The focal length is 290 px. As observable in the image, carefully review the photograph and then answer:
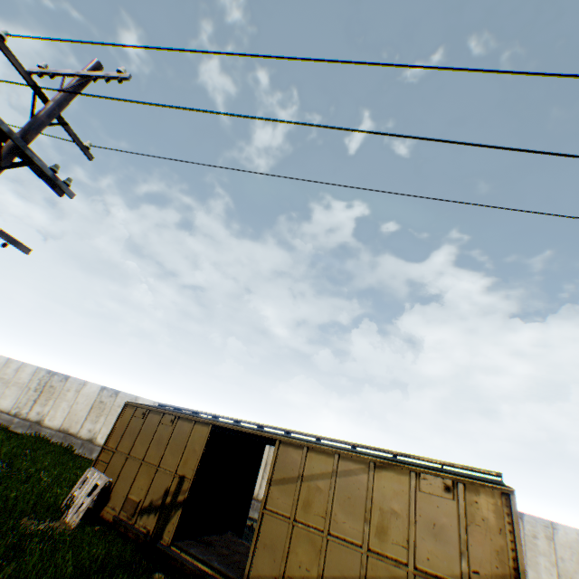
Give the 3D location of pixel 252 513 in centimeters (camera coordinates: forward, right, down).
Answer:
(1432, -181, 1108)

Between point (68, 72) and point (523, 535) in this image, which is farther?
point (523, 535)

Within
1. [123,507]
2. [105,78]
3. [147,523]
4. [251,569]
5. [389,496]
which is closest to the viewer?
[105,78]

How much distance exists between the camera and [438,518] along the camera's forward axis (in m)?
5.54

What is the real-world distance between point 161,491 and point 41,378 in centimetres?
1536

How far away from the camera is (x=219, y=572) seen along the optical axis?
22.4 ft

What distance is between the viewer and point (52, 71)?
571 cm

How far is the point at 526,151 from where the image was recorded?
8.58 ft

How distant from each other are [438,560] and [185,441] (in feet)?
24.1

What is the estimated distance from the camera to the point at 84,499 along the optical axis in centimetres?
941

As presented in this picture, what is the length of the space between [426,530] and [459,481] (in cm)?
110

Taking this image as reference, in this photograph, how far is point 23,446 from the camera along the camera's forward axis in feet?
46.8

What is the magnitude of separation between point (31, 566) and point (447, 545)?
8.18 m

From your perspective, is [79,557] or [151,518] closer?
[79,557]

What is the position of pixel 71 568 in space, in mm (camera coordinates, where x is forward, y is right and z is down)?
(6184, -4667, 5961)

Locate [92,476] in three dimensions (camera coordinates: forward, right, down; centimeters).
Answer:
(995, -677, 642)

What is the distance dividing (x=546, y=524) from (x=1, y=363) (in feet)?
105

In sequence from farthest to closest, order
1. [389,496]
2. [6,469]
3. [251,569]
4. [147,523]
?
[6,469]
[147,523]
[251,569]
[389,496]

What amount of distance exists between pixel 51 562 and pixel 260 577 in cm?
459

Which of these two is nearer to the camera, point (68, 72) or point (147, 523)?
point (68, 72)

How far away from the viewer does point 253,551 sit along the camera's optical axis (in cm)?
671

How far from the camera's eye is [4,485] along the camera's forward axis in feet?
30.5

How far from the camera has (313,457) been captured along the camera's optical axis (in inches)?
286
